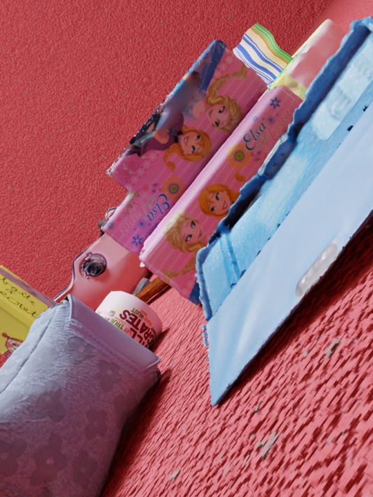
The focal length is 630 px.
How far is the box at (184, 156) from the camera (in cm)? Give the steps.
Edge pixels: (240, 59), (102, 242)
True span: about 22.9 cm
Span in pixels = sqrt((240 - 102)^2 + (242 - 59)^2) = 229 px
Depth = focal length * true span / span in pixels = 630 * 22.9 / 229 = 63.0 cm
